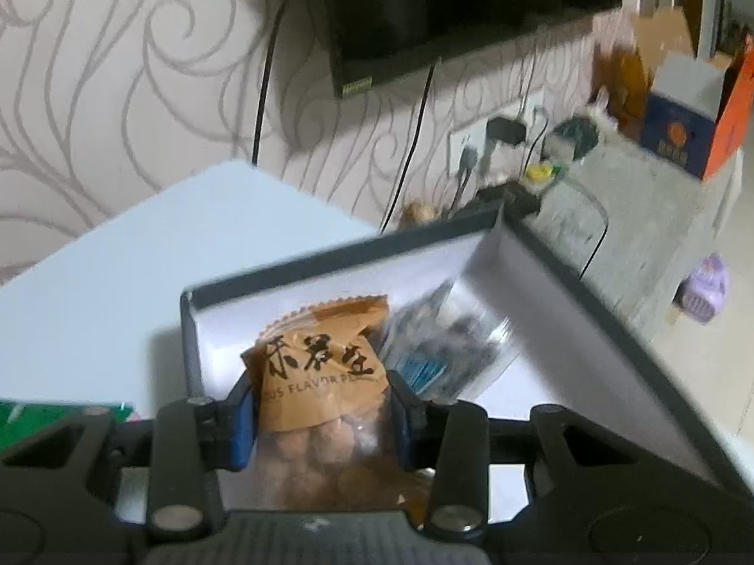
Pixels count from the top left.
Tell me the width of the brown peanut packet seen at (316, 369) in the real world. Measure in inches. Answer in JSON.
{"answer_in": 1.3}
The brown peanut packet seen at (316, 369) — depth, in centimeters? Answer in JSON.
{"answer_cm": 12.0}
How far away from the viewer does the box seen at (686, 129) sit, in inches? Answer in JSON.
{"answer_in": 33.4}
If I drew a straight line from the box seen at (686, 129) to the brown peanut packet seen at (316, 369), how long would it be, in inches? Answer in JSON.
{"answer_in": 47.2}
